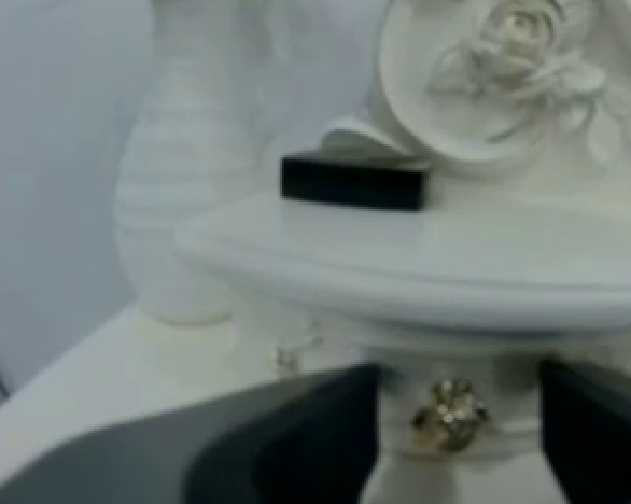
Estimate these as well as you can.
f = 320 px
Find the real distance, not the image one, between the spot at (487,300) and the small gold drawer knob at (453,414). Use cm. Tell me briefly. Straight line: 4.7 cm.
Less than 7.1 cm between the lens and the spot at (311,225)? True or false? false
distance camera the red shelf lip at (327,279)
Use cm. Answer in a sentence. I don't see any red shelf lip in this image.
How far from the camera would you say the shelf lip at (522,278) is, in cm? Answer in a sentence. I'd say 7.6 cm.
